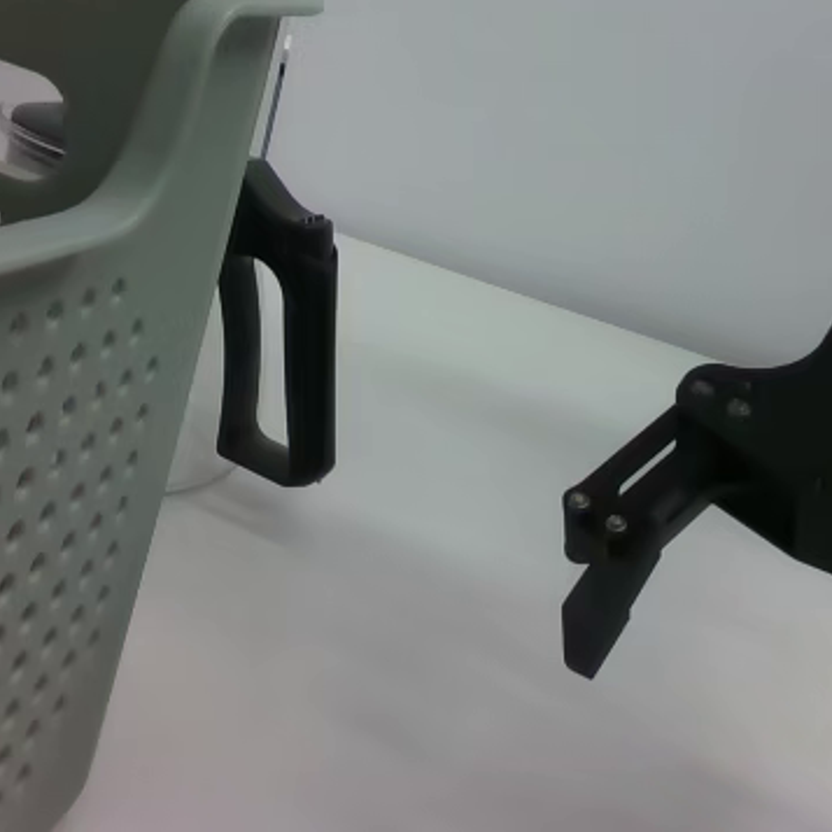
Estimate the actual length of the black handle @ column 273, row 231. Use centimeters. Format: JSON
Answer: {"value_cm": 10.3}
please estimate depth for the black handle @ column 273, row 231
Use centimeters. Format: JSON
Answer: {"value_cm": 45.8}
